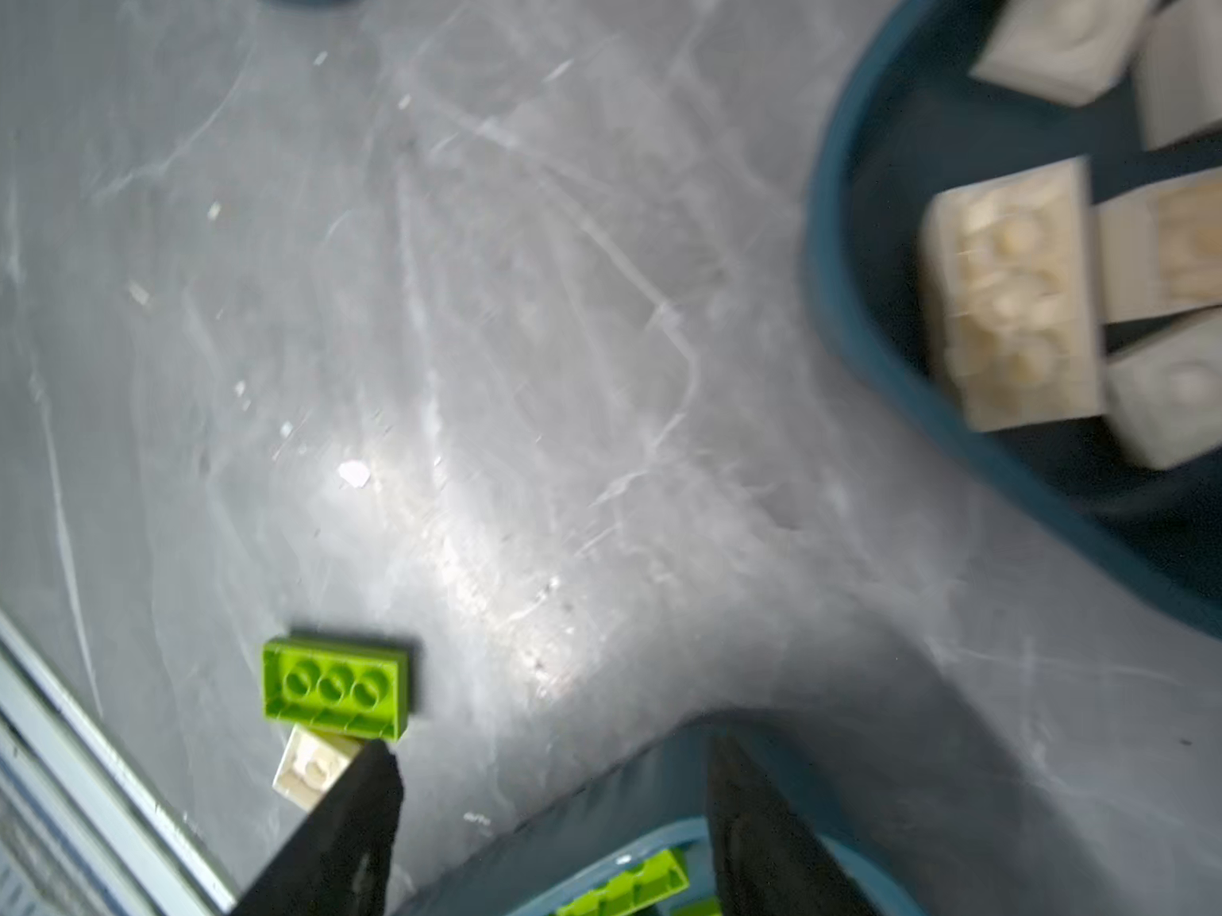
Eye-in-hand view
### Sweeping upward from the bottom border of the picture, would the white lego at pixel column 1005, row 249 be reached before the green brick at pixel column 333, row 686?
No.

### Which side of the image centre has room free of the green brick at pixel column 333, row 686, right or left?
Right.

### Which side of centre, left or right, is the only one the green brick at pixel column 333, row 686 is present in?
Left.

### If the image is read out row by row starting from the top, is the white lego at pixel column 1005, row 249 reached after the small cream-white brick at pixel column 1058, row 48?
Yes.

### If you convert top-origin pixel y to y-up coordinates using y' = height - y, which has the smaller y', the green brick at pixel column 333, row 686 or the small cream-white brick at pixel column 1058, row 48?
The green brick.

### Would the camera flash's light be stronger by the time it reached the green brick at pixel column 333, row 686 than at the small cream-white brick at pixel column 1058, row 48?
No.

